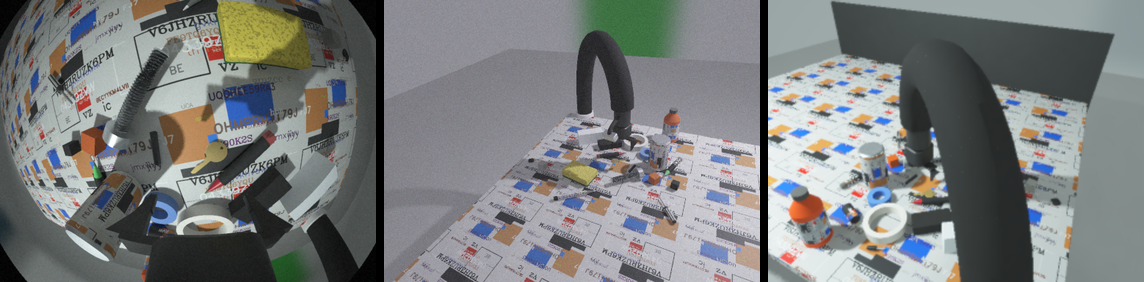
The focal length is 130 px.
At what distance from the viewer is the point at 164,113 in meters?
0.152

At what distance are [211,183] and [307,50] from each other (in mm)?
216

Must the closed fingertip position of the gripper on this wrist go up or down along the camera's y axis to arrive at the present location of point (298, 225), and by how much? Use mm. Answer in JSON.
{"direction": "down", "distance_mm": 189}

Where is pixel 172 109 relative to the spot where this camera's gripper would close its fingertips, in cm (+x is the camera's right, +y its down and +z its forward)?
(-2.8, -8.4, 4.7)

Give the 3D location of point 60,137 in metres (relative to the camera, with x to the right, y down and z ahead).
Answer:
(-0.250, -0.006, 0.176)

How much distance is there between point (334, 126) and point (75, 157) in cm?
48.3

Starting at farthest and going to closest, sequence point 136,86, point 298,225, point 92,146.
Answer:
point 298,225
point 92,146
point 136,86

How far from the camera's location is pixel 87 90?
0.145 meters

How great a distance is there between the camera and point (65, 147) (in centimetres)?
15.2

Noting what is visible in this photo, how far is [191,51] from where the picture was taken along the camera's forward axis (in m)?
0.125

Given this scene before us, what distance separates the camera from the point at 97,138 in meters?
0.144

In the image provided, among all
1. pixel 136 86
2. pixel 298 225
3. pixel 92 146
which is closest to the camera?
pixel 136 86

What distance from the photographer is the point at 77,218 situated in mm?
85

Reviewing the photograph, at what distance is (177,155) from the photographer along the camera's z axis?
0.169m

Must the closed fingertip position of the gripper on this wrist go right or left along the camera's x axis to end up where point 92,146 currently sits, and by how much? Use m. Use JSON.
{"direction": "left", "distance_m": 0.136}

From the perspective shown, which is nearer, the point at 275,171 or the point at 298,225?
the point at 275,171

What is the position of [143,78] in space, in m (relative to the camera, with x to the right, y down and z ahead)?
(-0.043, -0.061, 0.114)

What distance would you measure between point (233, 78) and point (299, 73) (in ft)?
0.338

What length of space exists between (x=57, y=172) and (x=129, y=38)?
0.345 m

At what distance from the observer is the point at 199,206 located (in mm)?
191

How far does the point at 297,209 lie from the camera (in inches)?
5.17

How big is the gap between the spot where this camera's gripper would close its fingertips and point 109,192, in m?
0.112

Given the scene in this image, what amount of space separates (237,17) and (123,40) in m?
0.137

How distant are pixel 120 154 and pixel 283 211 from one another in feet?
1.059

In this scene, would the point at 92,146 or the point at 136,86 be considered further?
the point at 92,146

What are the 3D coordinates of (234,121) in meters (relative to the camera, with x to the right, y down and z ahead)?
(0.055, -0.023, 0.149)
